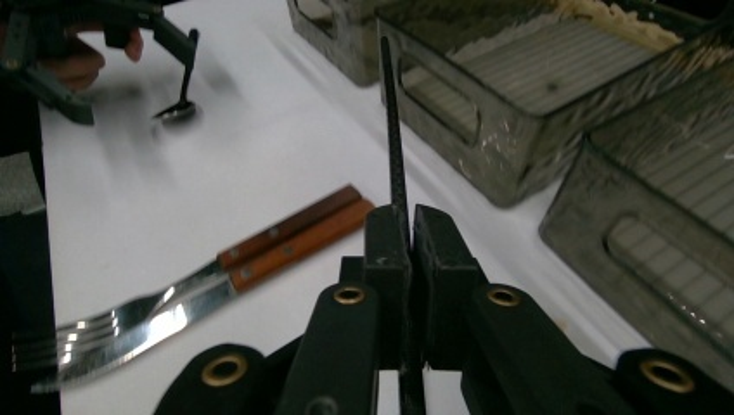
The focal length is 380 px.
How far off is the surface at x=122, y=313 from whoever took this picture? Tell me briefly. I'd estimate 21.5 cm.
What's the extra depth of the surface at x=525, y=44 beyond the surface at x=532, y=189? Tell me briefly. Just about 12.3 cm.
What's the z-distance of the surface at x=411, y=172 from the camera? Tell me briefly. Its depth is about 27.0 cm.
How much distance separates the camera from the surface at x=424, y=127? Tell me briefly. 27.5 cm or so.
Which is nearer in depth, the surface at x=554, y=268 or the surface at x=450, y=338? Tell me briefly. The surface at x=450, y=338, it seems.
Not the pixel distance, the real one: how far is the surface at x=411, y=172 from the surface at x=450, y=338? Tell me briefly. They're about 20.5 cm apart.
